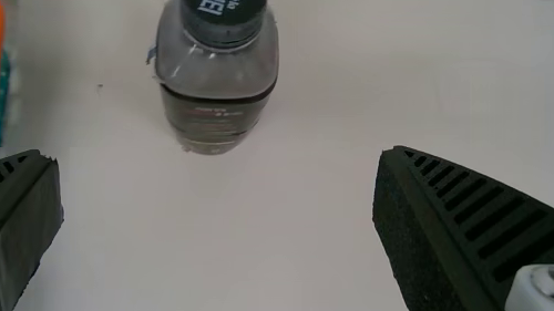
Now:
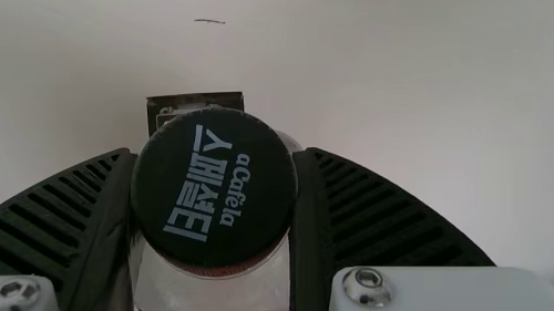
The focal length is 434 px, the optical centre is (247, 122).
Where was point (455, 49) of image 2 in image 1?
out of view
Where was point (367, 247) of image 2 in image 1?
on the gripper
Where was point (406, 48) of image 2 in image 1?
out of view
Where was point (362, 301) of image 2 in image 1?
on the gripper
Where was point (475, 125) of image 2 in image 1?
out of view
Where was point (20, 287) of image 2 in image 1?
on the gripper
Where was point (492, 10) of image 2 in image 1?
out of view
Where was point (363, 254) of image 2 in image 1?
on the gripper
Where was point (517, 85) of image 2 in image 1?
out of view
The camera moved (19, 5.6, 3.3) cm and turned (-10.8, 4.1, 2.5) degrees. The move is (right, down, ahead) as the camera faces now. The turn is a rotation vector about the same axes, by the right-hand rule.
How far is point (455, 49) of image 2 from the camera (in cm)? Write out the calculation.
In image 1: out of view, so can't triangulate
Depth by eye ≈ 36.7 cm
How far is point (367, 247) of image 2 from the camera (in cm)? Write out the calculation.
In image 1: it moves with the camera, so can't triangulate
Depth by eye ≈ 8.4 cm
